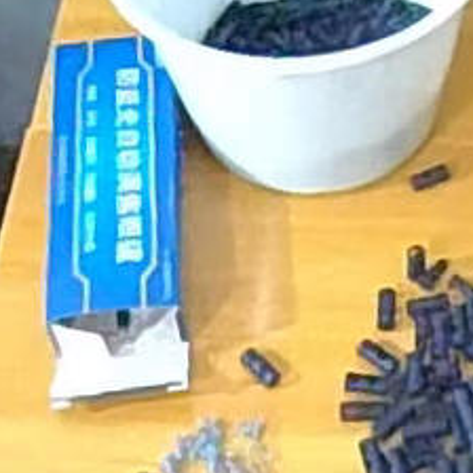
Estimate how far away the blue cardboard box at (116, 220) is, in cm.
58.5
